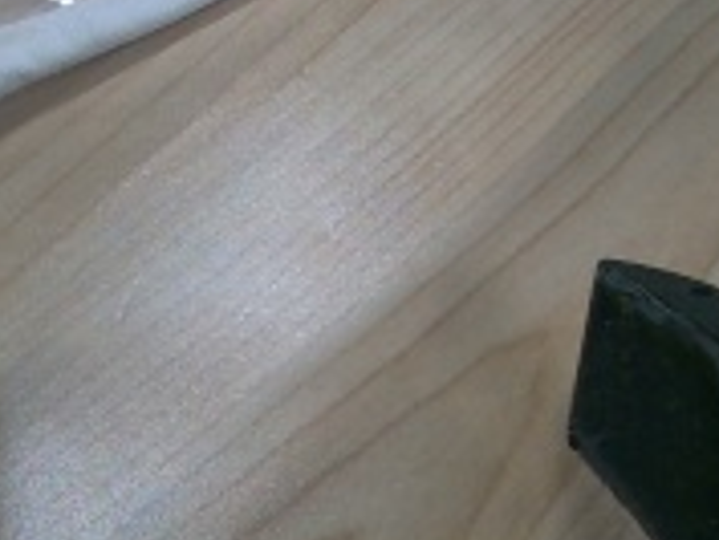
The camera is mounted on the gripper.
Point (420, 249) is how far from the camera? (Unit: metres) approx. 0.130 m
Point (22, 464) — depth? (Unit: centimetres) approx. 10.3 cm
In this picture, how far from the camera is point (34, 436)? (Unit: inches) approx. 4.2 in
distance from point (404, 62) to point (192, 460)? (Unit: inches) approx. 2.9 in
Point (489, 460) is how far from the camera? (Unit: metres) approx. 0.116 m
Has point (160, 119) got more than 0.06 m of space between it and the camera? yep
